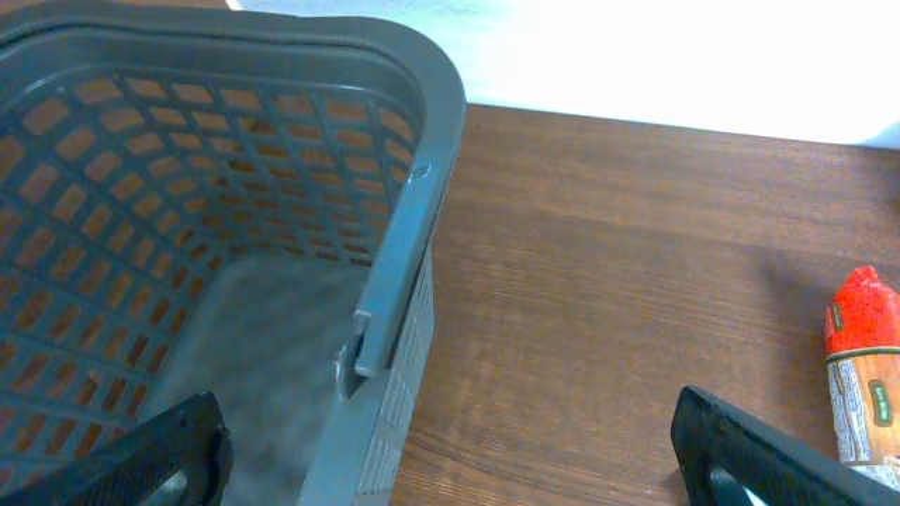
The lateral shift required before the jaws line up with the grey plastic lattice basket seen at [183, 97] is 17.7 centimetres to the left.
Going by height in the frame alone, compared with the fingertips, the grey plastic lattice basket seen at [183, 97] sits higher.
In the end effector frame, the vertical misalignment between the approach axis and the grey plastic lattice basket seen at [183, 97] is 3.3 centimetres up.
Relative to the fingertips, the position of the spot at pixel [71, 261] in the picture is higher.
